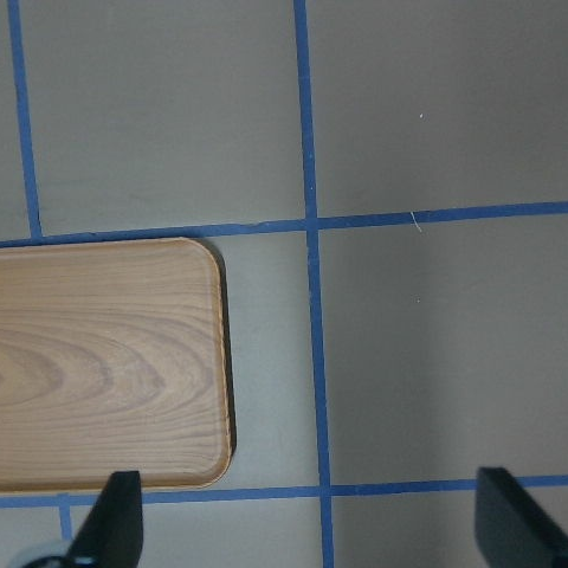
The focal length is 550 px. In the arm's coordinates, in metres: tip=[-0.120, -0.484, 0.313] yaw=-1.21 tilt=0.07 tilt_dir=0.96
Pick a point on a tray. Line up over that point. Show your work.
Tray: pixel (63, 366)
Spot straight below the gripper: (294, 330)
Gap right in the image ≈ -0.210 m
Gap up in the image ≈ -0.029 m
Image right, in the arm's axes = (cos(yaw), sin(yaw)) = (cos(-1.21), sin(-1.21)) = (0.353, -0.936)
Image up, in the arm's axes = (-sin(yaw), cos(yaw)) = (0.936, 0.353)
Move = gap right × image right + gap up × image up = -0.210 × (0.353, -0.936) + (-0.029) × (0.936, 0.353) = (-0.101, 0.186) m
Target = tip + move = (-0.120, -0.484) + (-0.101, 0.186) = (-0.221, -0.298) m
Length of the move = √((-0.101)² + 0.186²) = 0.212 m
Already lined up (within 0.02 m)? 0.212 ≥ 0.02, so no
